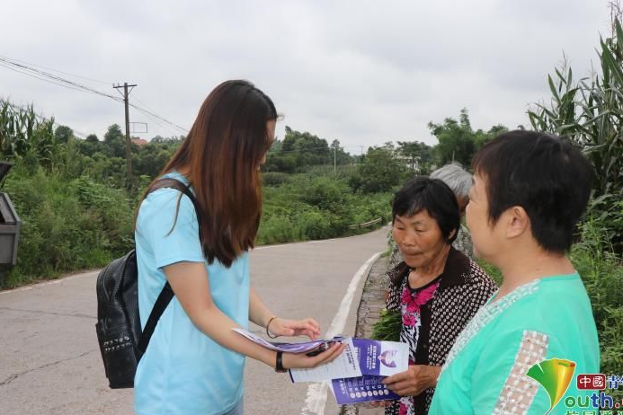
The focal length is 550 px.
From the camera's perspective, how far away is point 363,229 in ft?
89.0

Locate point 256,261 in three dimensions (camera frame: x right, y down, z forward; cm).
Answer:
(-119, 118, 1187)

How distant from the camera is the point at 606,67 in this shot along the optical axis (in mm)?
6216

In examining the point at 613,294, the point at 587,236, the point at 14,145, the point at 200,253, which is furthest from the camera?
the point at 14,145

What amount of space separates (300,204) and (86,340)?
23.7 m

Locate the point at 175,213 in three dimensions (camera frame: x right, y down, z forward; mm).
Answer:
(-381, 16, 1541)

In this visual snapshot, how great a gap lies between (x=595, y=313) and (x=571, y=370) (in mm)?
3068

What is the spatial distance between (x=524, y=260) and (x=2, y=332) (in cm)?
572

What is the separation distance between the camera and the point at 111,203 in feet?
39.6

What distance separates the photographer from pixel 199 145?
1.64m

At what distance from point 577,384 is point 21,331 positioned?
5.82 m

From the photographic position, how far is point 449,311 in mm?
2088

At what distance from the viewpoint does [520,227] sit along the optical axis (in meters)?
1.19

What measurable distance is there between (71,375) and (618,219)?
5.30 meters

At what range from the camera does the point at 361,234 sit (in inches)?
1005

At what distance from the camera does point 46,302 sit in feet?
22.8

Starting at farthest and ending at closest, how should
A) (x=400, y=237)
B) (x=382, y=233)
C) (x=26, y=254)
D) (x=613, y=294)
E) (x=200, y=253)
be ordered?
(x=382, y=233)
(x=26, y=254)
(x=613, y=294)
(x=400, y=237)
(x=200, y=253)

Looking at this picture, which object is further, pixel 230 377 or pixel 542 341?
pixel 230 377

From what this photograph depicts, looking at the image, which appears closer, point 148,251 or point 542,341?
point 542,341

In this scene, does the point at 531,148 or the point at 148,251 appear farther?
the point at 148,251

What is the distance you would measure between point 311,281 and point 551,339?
337 inches

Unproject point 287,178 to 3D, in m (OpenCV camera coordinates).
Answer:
(-2.16, -2.59, 48.71)

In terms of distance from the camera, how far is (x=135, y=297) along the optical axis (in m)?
1.75
